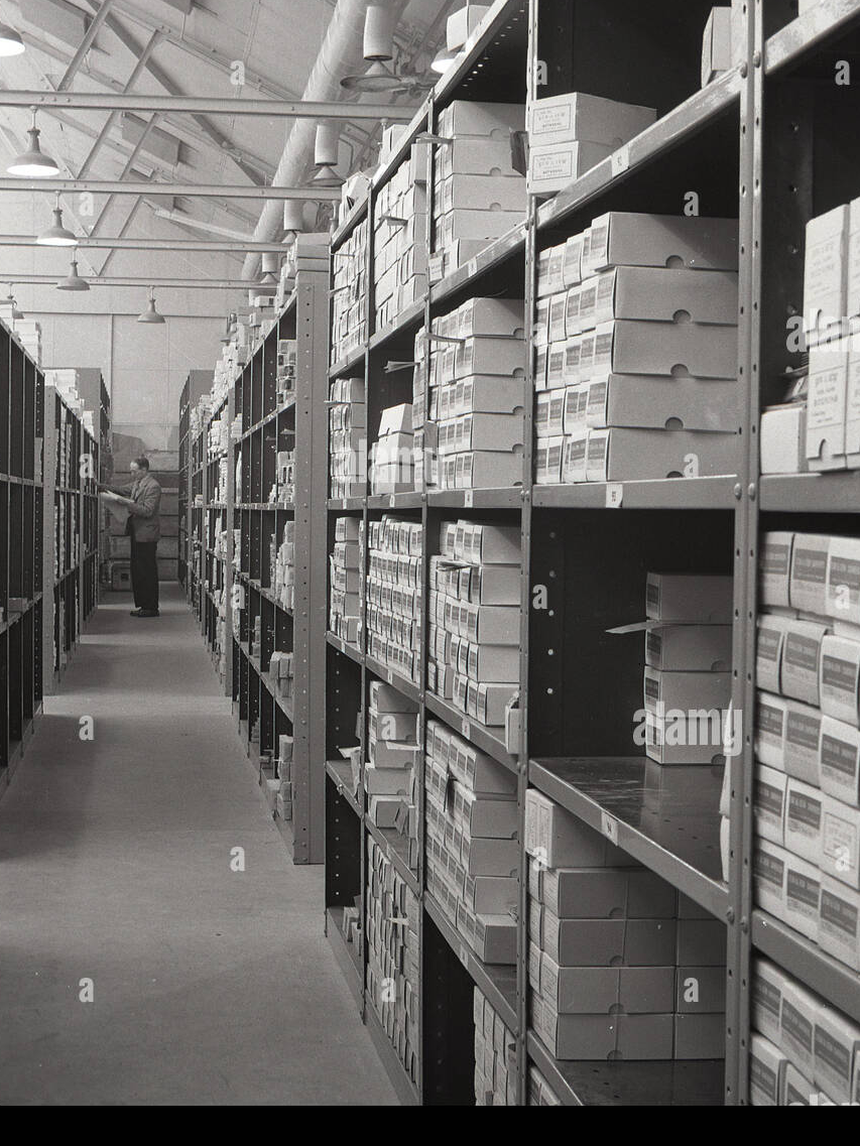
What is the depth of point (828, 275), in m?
1.501
